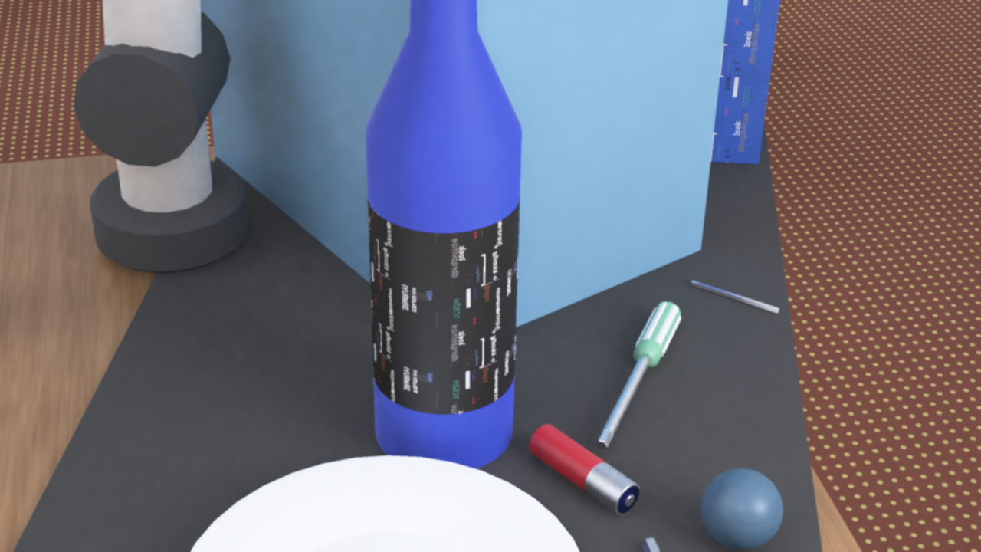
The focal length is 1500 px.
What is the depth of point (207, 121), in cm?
287.5
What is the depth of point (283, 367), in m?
0.873
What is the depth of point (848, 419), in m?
2.134
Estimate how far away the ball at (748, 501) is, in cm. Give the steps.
Real size ≈ 4.0 cm
Opposite edges: (713, 537), (770, 480)
Apparent size = √((770 - 713)² + (537 - 480)²) = 81 px
Distance from the camera = focal length · real size / apparent size = 1500 · 4.0 / 81 = 74.1 cm
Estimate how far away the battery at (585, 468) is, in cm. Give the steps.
Real size ≈ 6.8 cm
Opposite edges: (534, 433), (635, 504)
Apparent size = √((635 - 534)² + (504 - 433)²) = 123 px
Distance from the camera = focal length · real size / apparent size = 1500 · 6.8 / 123 = 82.9 cm
